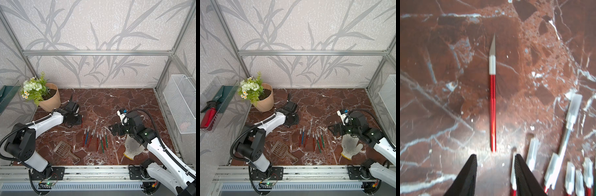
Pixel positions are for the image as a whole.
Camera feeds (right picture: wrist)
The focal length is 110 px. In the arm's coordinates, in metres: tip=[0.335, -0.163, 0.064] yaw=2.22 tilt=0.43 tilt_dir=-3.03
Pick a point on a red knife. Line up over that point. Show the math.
Red knife: pixel (492, 108)
Going straight down, the gripper lands at: (486, 133)
Offset right in the picture: about 0.008 m
Offset up in the picture: about 0.033 m
Picture right, in the arm's axes = (cos(yaw), sin(yaw)) = (cos(2.22), sin(2.22)) = (-0.605, 0.797)
Picture up, in the arm's axes = (-sin(yaw), cos(yaw)) = (-0.797, -0.605)
Move = offset right * picture right + offset up * picture up = 0.008 * (-0.605, 0.797) + 0.033 * (-0.797, -0.605) = (-0.031, -0.014) m
Goal = tip + move = (0.335, -0.163) + (-0.031, -0.014) = (0.304, -0.177) m
Distance to move = sqrt((-0.031)^2 + (-0.014)^2) = 0.034 m
Already lined up (within 0.02 m)? 0.034 >= 0.02, so no
